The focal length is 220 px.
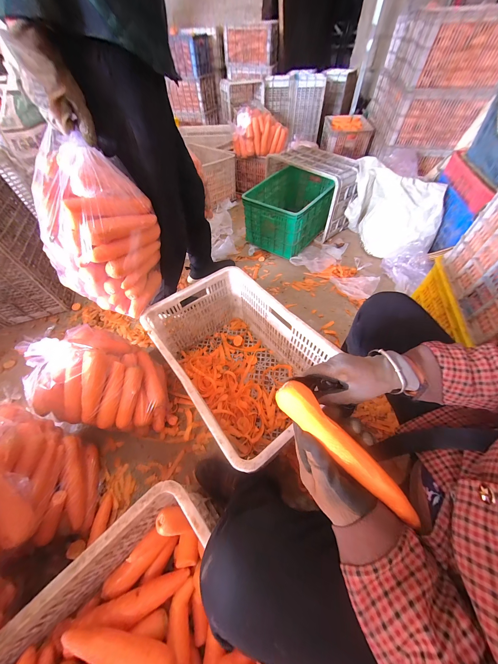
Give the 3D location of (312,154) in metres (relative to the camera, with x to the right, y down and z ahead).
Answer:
(0.364, -1.018, 1.247)

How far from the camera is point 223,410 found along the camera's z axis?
0.691 m

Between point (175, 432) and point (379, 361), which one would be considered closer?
point (379, 361)

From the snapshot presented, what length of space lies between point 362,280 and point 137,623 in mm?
1223

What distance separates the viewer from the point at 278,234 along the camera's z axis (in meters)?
1.136

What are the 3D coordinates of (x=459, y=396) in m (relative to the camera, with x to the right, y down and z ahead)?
(0.291, 0.089, 0.301)

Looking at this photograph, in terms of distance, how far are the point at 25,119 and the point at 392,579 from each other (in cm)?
153.3

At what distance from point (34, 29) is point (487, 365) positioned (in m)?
0.827

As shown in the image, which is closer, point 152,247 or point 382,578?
point 382,578

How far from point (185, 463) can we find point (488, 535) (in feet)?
2.146

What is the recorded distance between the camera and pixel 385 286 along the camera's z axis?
3.584ft

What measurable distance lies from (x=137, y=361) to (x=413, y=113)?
2.068 meters

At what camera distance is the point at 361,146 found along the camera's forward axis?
6.073ft

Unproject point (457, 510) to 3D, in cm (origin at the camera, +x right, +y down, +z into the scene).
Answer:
(22.0, 18.8, 22.9)

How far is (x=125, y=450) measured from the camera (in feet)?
2.275

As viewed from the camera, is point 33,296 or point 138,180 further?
point 33,296

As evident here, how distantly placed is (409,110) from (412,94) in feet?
0.223

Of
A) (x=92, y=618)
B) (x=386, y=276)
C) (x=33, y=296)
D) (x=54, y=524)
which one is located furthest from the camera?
(x=386, y=276)

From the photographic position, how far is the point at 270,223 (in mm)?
1128

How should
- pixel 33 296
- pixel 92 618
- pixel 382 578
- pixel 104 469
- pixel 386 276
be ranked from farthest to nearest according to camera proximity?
pixel 386 276 > pixel 33 296 > pixel 104 469 > pixel 92 618 > pixel 382 578

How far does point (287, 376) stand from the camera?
802 millimetres

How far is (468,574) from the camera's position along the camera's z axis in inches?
8.01

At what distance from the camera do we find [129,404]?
62.9 centimetres
